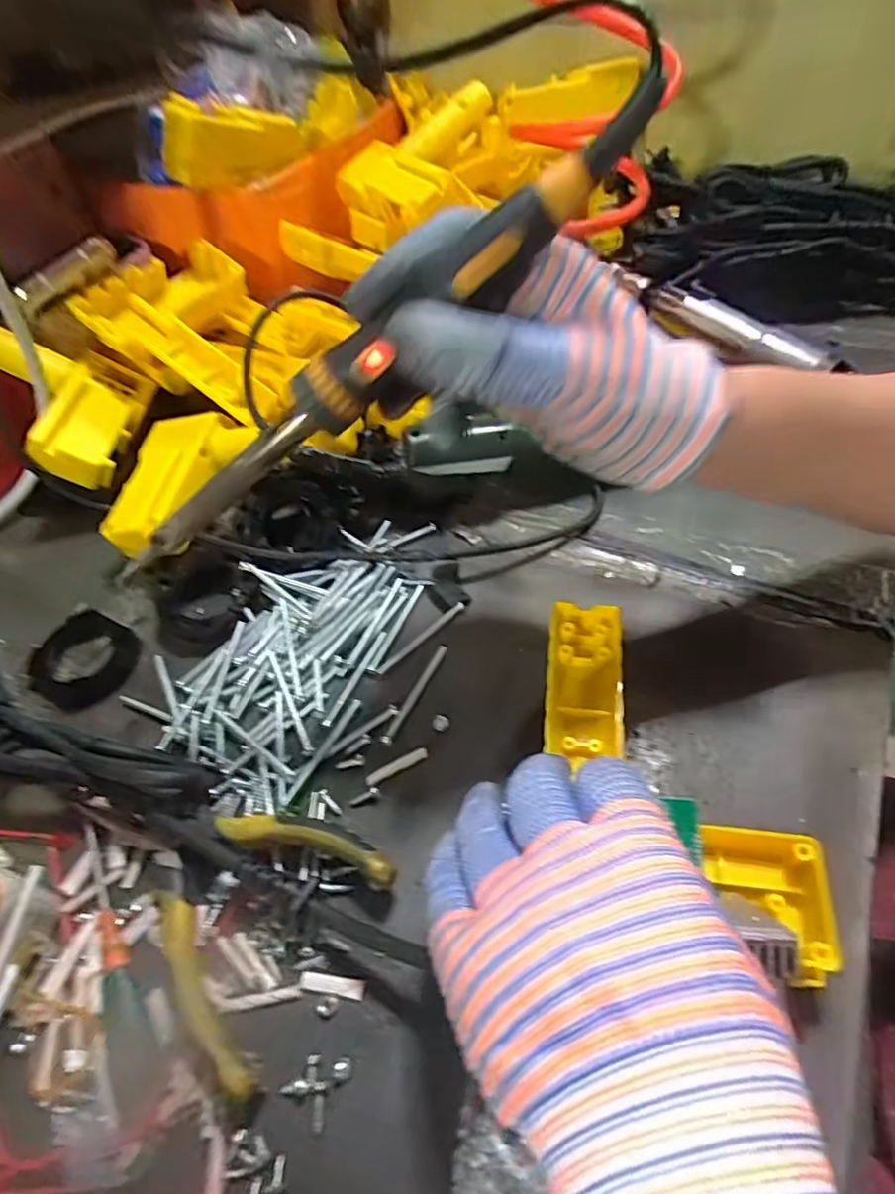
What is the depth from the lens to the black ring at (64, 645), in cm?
34.5
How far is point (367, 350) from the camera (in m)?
0.201
